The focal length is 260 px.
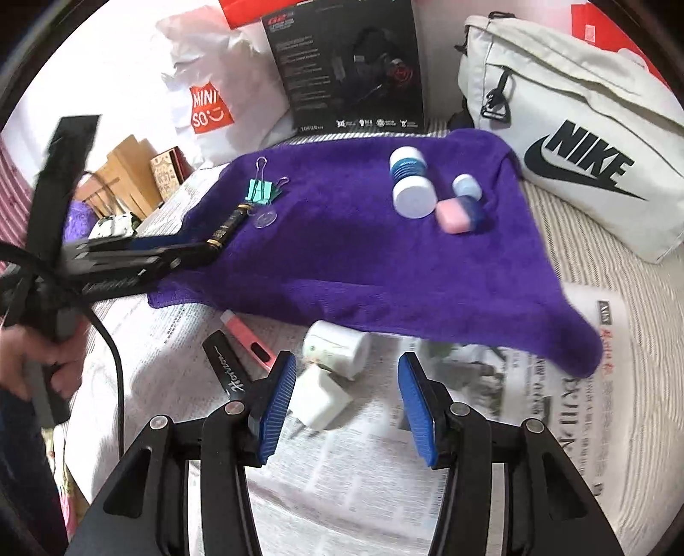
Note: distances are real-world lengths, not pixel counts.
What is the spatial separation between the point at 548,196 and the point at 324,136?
339mm

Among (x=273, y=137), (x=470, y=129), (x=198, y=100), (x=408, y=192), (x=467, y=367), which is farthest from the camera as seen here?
(x=273, y=137)

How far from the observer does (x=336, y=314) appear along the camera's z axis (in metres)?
0.163

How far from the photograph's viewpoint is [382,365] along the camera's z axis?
0.160m

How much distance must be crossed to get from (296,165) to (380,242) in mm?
170

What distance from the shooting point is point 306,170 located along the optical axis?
29.5 cm

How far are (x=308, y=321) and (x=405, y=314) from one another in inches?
2.68

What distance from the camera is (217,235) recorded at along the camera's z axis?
0.249m

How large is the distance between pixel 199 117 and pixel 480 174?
0.401 m

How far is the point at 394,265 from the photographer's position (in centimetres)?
19.4

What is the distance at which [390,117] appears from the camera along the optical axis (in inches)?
12.61

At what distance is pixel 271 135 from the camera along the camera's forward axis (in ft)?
1.231

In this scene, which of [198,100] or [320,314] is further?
[198,100]

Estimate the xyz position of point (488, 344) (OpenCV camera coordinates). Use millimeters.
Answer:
(89, 34, 147)

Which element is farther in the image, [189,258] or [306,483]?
[189,258]

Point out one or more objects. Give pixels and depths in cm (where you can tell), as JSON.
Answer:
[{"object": "newspaper", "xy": [364, 471], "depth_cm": 12.3}, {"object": "white plug adapter", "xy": [323, 400], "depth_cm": 13.0}, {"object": "white Nike bag", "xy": [569, 128]}, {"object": "pink pen", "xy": [250, 338], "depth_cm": 17.1}, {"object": "white-and-blue bottle", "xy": [411, 184], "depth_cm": 19.3}, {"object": "white roll", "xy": [338, 347], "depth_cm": 14.3}]

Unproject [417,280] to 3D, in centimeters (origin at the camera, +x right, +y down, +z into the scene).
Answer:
(4.9, -0.7, 18.3)

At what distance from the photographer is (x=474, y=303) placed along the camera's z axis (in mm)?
129
